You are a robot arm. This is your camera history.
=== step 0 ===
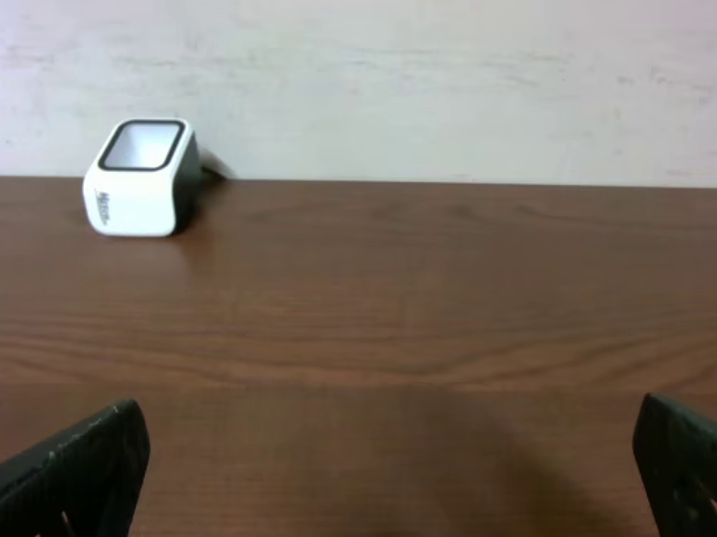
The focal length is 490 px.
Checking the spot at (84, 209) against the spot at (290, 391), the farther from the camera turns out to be the spot at (84, 209).
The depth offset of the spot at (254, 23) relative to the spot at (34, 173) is -115 mm.
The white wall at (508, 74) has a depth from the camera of 527 mm.
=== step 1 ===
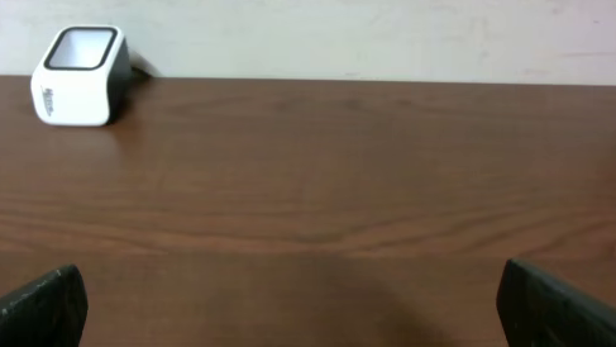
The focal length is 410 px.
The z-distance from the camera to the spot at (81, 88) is 439 mm.
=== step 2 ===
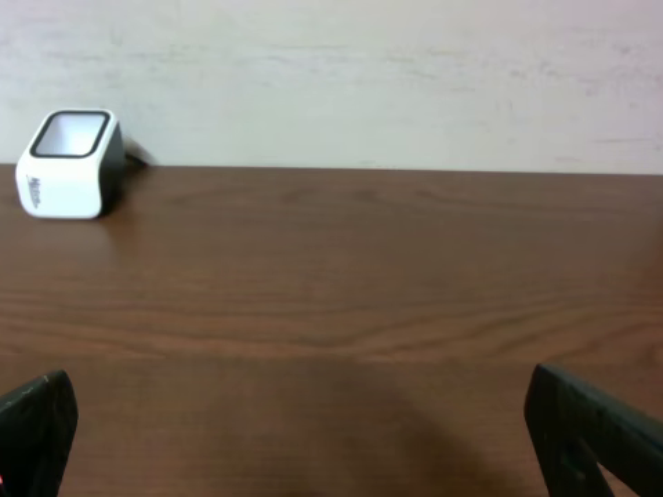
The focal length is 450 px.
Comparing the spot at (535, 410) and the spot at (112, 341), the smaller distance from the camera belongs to the spot at (535, 410).
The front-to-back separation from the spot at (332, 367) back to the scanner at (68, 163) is 120 mm.
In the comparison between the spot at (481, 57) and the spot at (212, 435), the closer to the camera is the spot at (212, 435).
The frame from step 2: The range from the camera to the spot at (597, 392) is 82 mm.
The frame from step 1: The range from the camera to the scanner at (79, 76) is 438 mm.
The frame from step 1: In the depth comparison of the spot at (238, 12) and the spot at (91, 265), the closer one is the spot at (91, 265).
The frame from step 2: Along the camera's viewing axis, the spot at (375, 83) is 550 mm out.
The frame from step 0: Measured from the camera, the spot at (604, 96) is 530 mm away.
